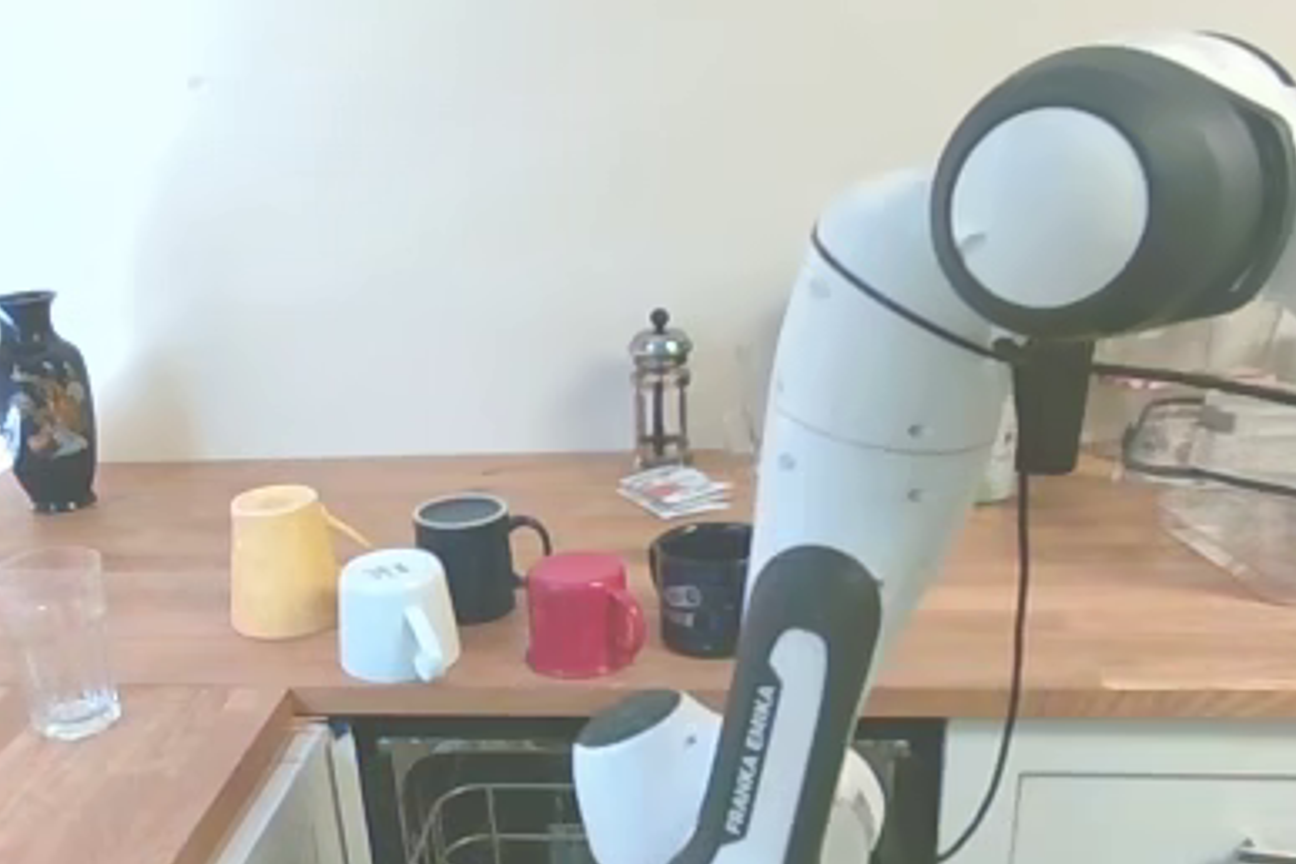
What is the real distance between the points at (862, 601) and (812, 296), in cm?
14.4
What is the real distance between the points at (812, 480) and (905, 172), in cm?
14.4
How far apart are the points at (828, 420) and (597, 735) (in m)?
0.251
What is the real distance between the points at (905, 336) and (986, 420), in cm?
6.1
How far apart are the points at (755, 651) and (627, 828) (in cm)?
18.5
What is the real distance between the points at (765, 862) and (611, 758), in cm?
13.7
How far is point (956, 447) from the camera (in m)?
0.615
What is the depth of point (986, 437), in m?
0.620
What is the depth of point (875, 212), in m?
0.590
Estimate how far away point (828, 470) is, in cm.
62.5
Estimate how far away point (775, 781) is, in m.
0.649
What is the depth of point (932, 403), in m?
0.600
